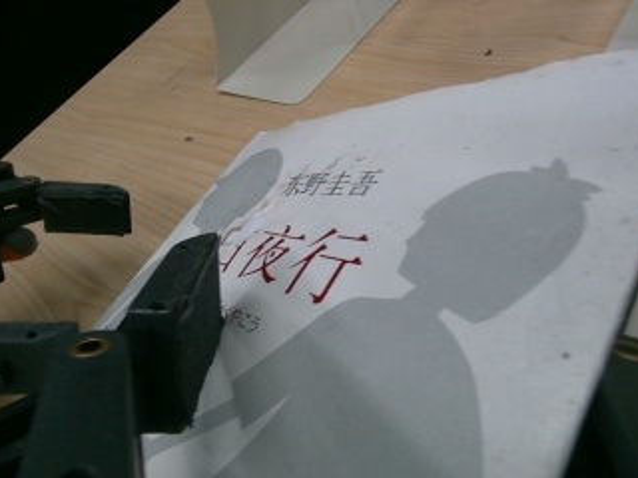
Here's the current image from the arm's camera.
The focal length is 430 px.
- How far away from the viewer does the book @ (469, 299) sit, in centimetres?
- 8.3 centimetres
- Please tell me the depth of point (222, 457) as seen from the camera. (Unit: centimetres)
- 8.2 centimetres
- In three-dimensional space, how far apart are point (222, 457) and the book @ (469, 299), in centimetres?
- 5.6 centimetres
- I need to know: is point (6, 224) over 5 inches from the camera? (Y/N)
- Y
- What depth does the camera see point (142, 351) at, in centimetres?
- 7.2 centimetres
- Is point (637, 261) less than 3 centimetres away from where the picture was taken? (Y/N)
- N
